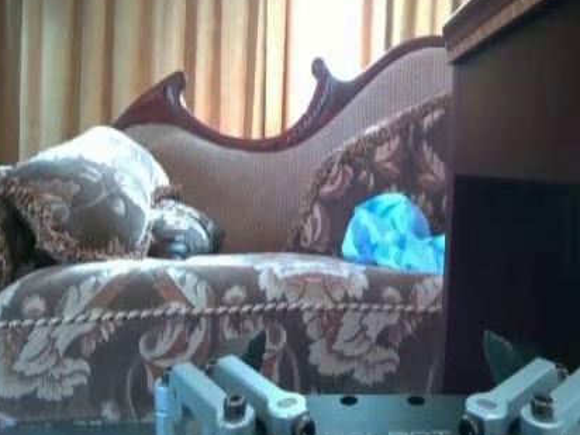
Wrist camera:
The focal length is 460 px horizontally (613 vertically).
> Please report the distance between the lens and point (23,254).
It's 1.09 m away.
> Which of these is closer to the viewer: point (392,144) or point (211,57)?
I'd say point (392,144).
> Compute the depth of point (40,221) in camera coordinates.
Looks like 1.07 m.
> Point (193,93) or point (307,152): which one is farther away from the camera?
My answer is point (193,93).
